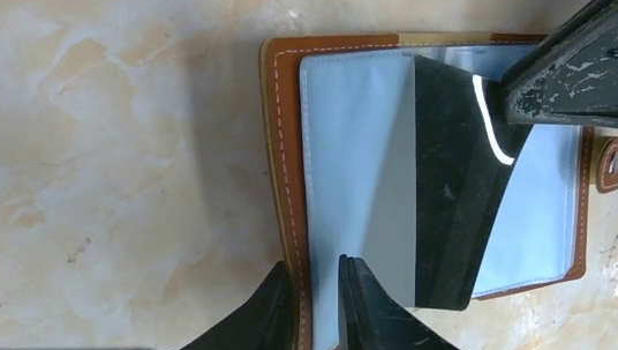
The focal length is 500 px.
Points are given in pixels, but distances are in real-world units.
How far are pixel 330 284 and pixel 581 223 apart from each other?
0.121 metres

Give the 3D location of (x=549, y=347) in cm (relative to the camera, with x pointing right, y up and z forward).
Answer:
(12.0, -8.6, 24.0)

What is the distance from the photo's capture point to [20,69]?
12.8 centimetres

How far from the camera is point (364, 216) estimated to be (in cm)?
15.5

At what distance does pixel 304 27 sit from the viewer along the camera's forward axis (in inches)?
6.08

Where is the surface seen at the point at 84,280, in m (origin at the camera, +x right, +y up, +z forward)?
(-0.066, -0.031, 0.145)

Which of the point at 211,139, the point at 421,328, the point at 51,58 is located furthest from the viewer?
the point at 211,139

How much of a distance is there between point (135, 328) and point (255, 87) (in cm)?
8.4

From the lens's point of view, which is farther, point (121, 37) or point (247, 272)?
point (247, 272)

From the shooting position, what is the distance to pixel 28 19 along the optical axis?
0.126 m

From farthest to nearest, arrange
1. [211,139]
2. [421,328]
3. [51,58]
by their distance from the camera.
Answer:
[211,139]
[51,58]
[421,328]

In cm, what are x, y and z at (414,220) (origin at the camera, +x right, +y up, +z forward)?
(3.5, -1.5, 16.5)

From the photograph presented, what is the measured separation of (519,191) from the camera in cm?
18.7

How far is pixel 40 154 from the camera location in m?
0.134

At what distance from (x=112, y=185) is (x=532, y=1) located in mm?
160

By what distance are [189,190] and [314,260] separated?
0.043m

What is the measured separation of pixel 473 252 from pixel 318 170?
7.2cm

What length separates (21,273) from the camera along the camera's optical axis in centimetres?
13.8

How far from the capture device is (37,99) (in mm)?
131

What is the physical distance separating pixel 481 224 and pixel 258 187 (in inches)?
3.17

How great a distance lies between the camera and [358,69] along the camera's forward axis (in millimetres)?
146

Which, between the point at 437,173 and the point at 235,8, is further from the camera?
the point at 437,173

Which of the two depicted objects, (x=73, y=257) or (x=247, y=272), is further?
(x=247, y=272)
